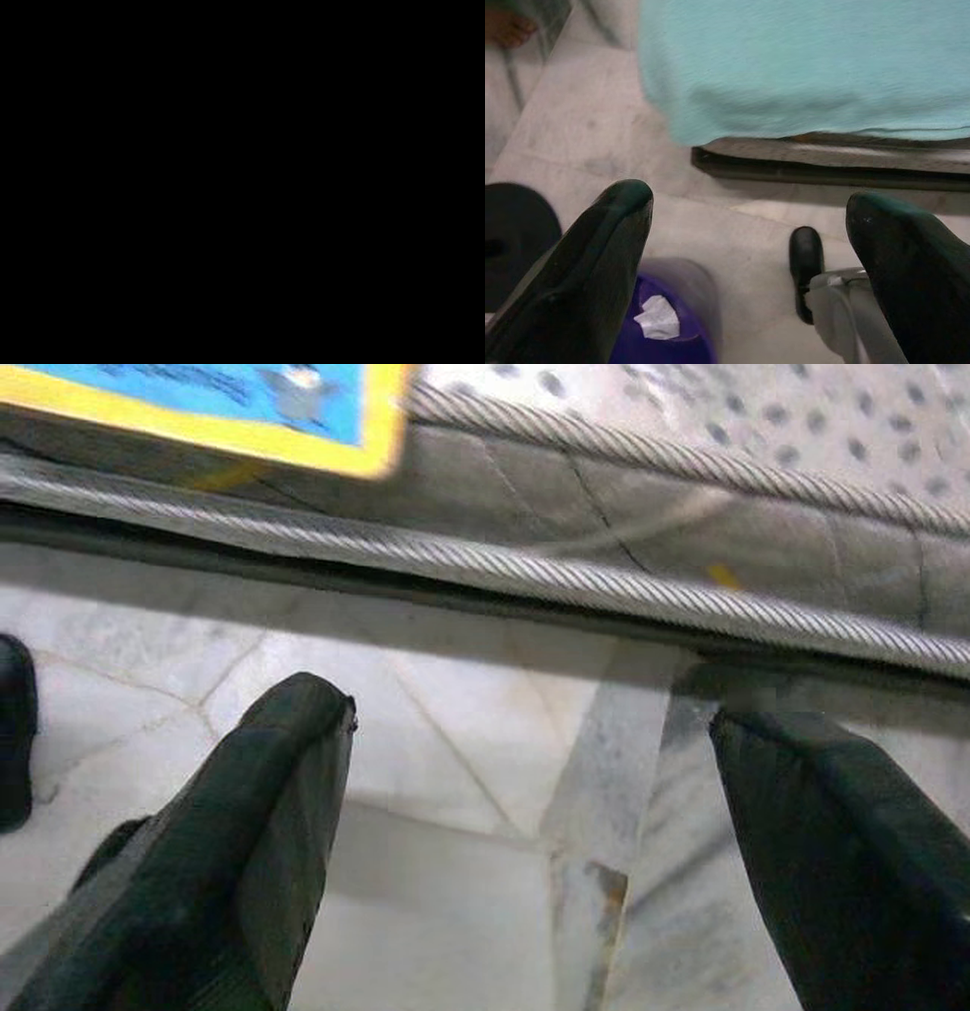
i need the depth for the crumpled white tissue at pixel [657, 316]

61.6 centimetres

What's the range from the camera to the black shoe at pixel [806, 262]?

59.2 centimetres

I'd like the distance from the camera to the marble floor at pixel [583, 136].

72.5 centimetres

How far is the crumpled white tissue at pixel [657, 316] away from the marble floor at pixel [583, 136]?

44.0 centimetres

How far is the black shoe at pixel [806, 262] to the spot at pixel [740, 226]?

15.5 centimetres

